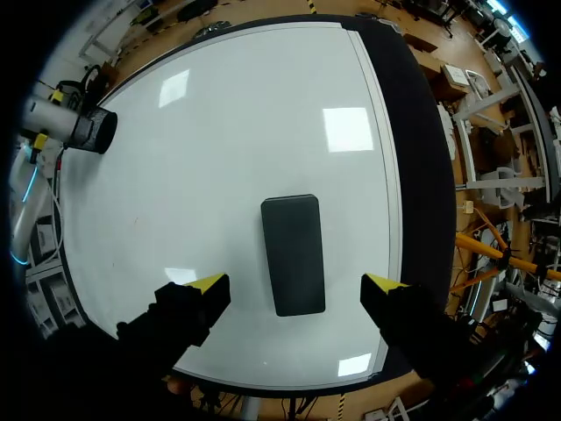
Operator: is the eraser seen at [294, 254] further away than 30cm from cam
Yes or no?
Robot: no
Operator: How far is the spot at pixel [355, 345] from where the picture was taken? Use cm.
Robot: approximately 19.3cm
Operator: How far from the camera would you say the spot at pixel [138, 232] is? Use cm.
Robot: approximately 19.5cm
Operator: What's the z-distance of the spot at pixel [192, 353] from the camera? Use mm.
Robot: approximately 207mm
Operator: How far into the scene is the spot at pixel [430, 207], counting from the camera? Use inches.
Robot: approximately 7.1in
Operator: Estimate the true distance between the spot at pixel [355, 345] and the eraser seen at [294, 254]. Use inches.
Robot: approximately 7.0in
